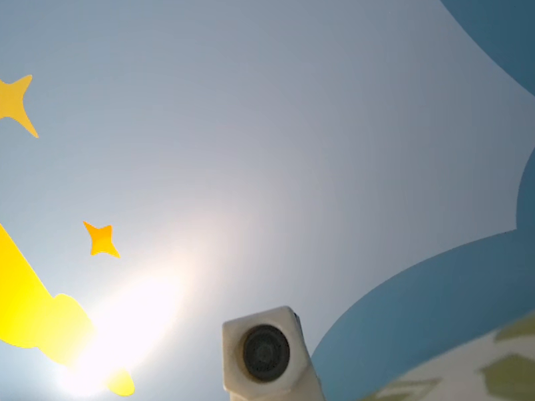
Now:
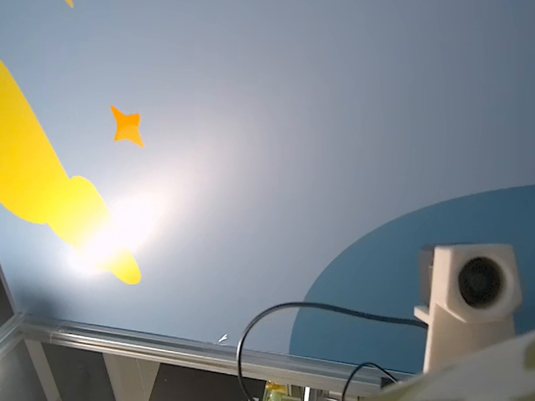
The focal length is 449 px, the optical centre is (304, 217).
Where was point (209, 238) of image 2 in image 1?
[195, 336]
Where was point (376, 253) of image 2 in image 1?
[362, 326]
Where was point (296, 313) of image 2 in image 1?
out of view
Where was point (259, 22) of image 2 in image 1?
[209, 123]
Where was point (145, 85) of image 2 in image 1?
[113, 197]
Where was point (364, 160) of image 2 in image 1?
[332, 235]
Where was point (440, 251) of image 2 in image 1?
moved
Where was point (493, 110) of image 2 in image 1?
[447, 167]
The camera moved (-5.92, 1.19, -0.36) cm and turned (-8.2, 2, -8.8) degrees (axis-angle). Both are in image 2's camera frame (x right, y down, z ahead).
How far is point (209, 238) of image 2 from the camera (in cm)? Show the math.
Match in image 1: (195, 336)
Lens distortion: small, but non-square pixels can throw off triangulation
Depth ≈ 69.9 cm
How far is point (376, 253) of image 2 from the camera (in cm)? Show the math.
Match in image 1: (362, 326)
Lens distortion: small, but non-square pixels can throw off triangulation
Depth ≈ 64.6 cm
